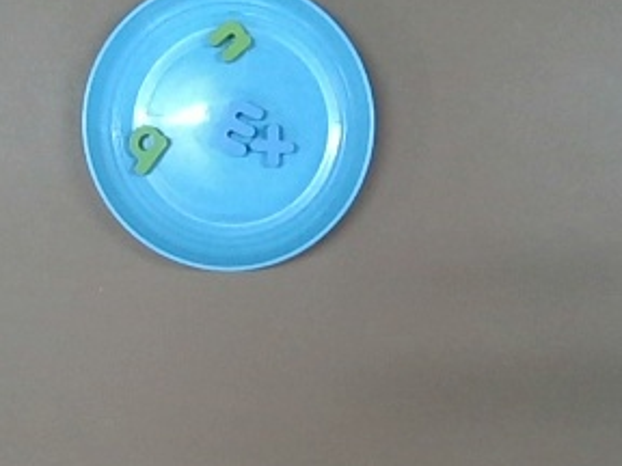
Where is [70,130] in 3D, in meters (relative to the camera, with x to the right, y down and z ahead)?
(-0.172, -0.073, 0.591)

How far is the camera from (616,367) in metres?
0.62

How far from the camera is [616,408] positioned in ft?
2.03

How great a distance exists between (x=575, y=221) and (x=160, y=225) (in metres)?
0.29

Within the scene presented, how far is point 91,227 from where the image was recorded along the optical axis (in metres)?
0.60

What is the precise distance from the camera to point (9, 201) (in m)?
0.59

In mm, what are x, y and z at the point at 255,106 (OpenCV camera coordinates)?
(-39, -88, 589)

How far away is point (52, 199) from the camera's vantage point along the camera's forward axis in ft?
1.95

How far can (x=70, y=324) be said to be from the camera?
0.60 m

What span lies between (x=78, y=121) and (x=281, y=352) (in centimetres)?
22.1

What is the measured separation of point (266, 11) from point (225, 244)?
16.2cm

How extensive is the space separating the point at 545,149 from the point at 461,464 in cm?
23.7

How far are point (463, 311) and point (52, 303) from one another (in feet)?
0.98

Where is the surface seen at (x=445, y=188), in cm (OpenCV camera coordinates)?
(9.5, -3.1, 60.3)

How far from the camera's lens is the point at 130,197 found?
0.58 metres

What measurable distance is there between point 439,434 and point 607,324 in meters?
0.15

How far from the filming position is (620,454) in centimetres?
62.2

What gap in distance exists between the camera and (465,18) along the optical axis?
0.59m
